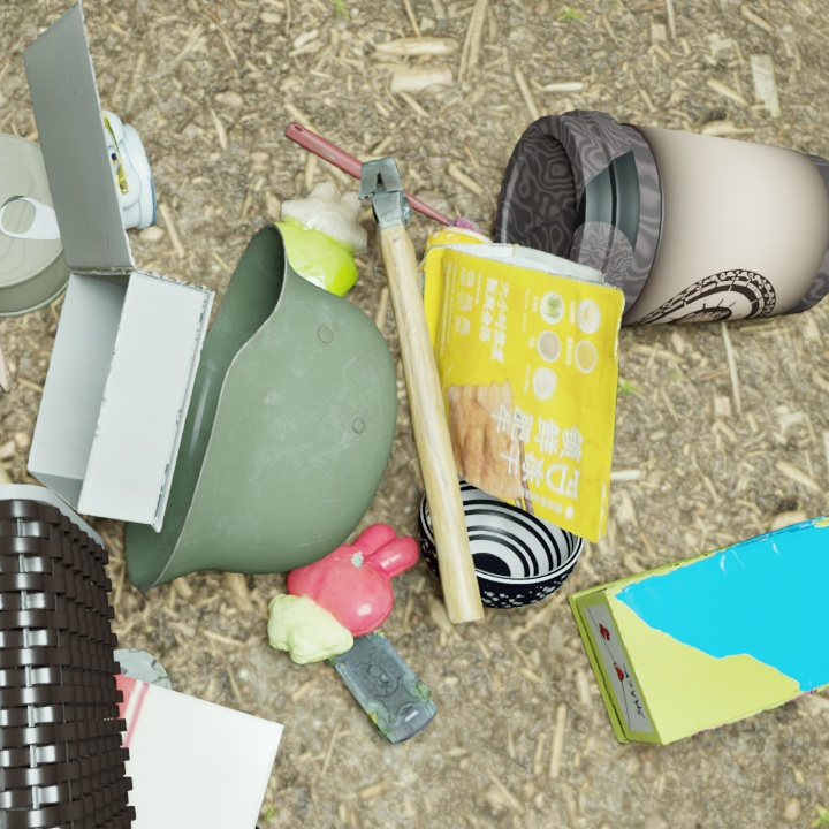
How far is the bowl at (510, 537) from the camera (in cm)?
79.6
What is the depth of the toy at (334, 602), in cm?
78.5
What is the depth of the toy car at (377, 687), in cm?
78.9
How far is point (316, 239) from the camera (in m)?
0.845
